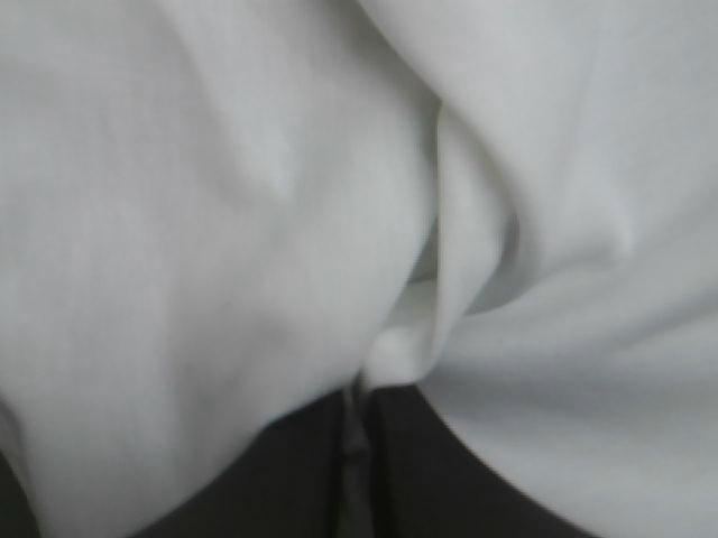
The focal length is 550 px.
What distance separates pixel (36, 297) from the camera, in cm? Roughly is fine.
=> It's about 11 cm away.
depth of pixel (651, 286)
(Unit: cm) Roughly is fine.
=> I'd say 12 cm.
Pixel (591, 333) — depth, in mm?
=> Estimated at 117 mm.
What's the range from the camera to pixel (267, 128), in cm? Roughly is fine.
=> Pixel (267, 128) sits about 11 cm away.
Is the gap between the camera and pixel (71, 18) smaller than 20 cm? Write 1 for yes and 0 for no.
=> 1
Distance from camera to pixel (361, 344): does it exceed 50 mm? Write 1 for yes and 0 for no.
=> 1
